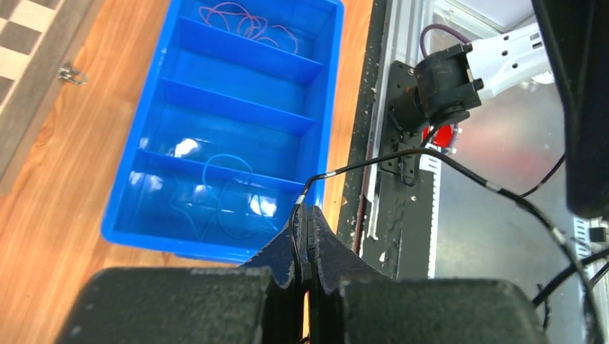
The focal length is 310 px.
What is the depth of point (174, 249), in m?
0.276
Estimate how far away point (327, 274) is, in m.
0.070
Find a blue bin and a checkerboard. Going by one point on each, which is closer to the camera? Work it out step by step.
Blue bin: at (235, 107), depth ~ 37.2 cm
Checkerboard: at (26, 14), depth ~ 32.9 cm
Depths: 32.9 < 37.2
Closer: checkerboard
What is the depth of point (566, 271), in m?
0.569
